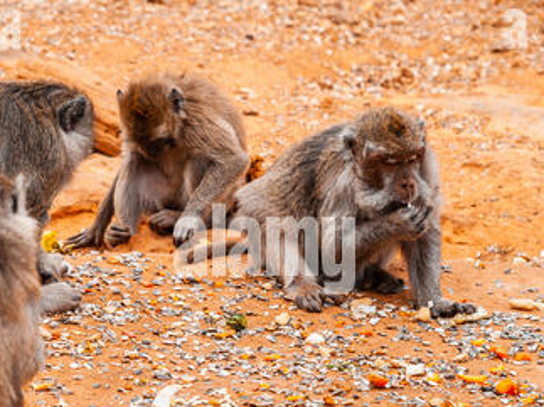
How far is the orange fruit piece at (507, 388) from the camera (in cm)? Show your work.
Endpoints: (494, 388), (520, 388)
Physical size ≈ 17.1 cm
Size in pixels = 520 - 494 = 26 px
Focal length ≈ 860 px
Distance = focal length × physical size / size in pixels = 860 × 17.1 / 26 = 565.6 cm
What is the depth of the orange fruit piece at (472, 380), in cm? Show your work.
Endpoints: (458, 378), (487, 380)
Physical size ≈ 19.9 cm
Size in pixels = √((487 - 458)² + (380 - 378)²) = 29 px
Distance = focal length × physical size / size in pixels = 860 × 19.9 / 29 = 590.1 cm
